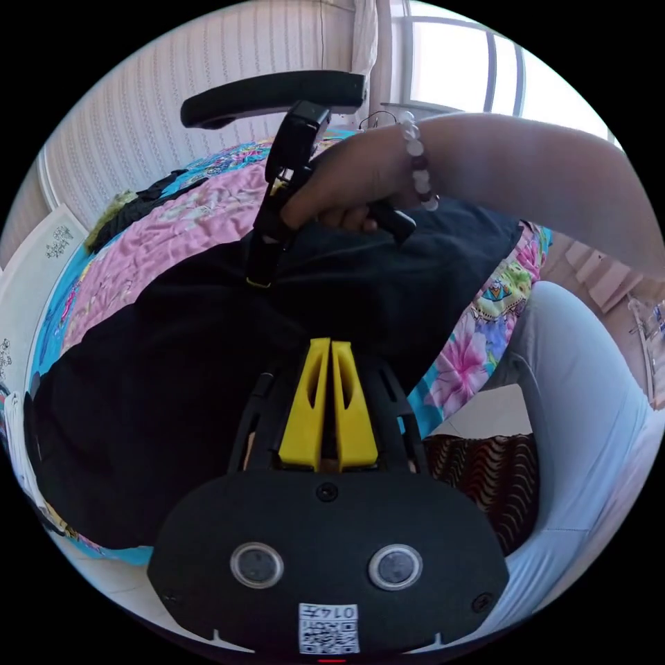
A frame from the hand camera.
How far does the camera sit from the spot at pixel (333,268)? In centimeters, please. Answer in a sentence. Relative to the camera, the spot at pixel (333,268) sits at a depth of 21.5 cm.
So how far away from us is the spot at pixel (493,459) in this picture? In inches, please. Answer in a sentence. Seen from the camera, the spot at pixel (493,459) lies at a depth of 9.0 in.
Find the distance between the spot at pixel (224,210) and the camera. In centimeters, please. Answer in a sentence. From where the picture was taken, the spot at pixel (224,210) is about 34.8 cm away.
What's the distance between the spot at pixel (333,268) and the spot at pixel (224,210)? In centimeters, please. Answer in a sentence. Measured in 3D, the distance from the spot at pixel (333,268) to the spot at pixel (224,210) is 35.9 cm.
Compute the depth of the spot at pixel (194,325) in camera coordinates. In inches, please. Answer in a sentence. The camera is separated from the spot at pixel (194,325) by 6.6 in.
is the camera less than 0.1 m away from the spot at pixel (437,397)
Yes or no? No
